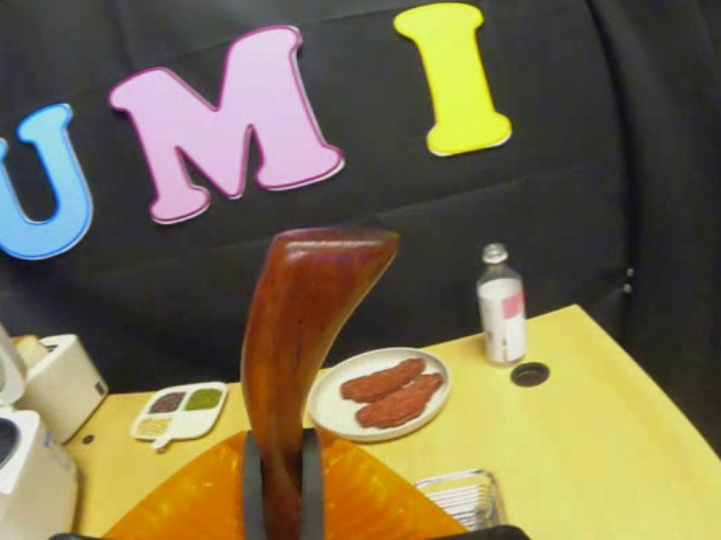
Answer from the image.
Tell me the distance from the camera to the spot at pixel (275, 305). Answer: 10.3 centimeters
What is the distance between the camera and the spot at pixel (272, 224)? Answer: 73.4 centimeters
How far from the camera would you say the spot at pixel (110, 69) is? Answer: 59.7 centimeters
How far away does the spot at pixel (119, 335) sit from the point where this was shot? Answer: 78.2 centimeters
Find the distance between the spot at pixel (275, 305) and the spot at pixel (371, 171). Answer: 64.7 centimeters
